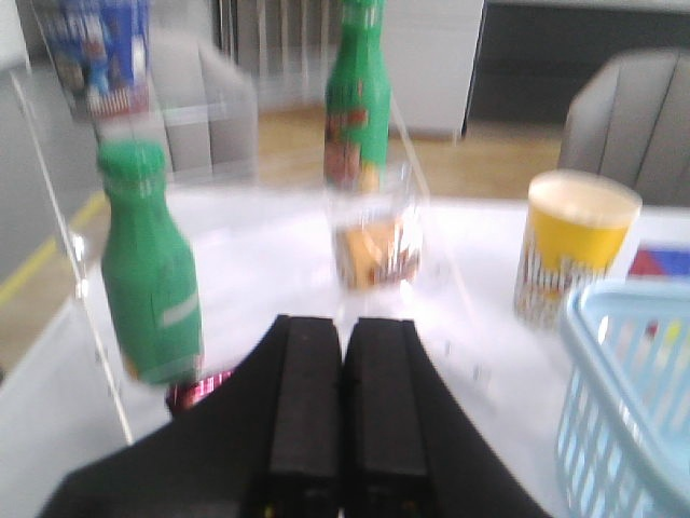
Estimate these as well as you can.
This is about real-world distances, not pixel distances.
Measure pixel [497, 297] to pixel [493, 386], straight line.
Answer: Roughly 17.0 centimeters in a straight line.
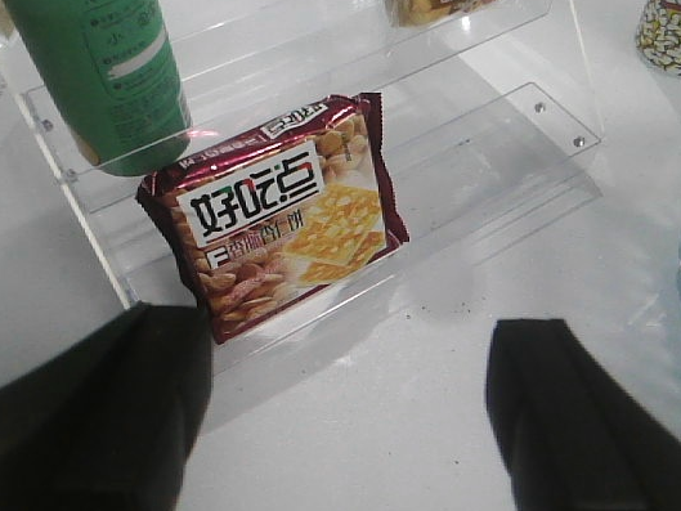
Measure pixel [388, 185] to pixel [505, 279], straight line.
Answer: Roughly 11.0 centimeters in a straight line.
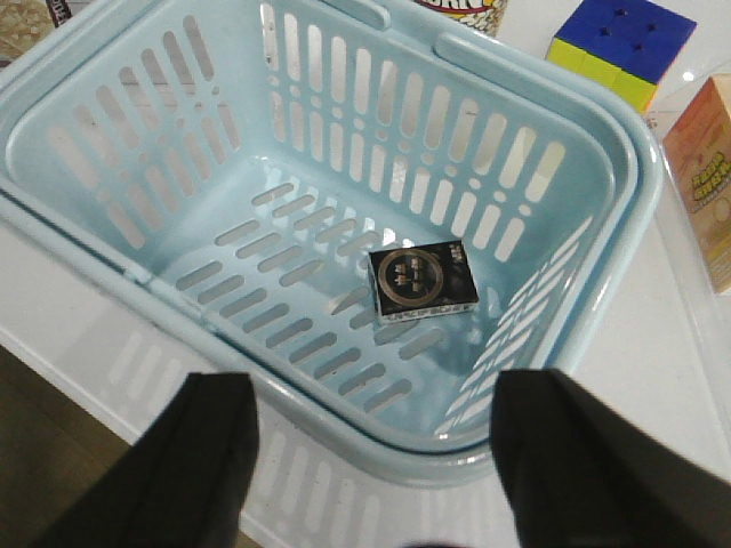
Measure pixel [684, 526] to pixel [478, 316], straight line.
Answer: Roughly 36.3 centimeters in a straight line.
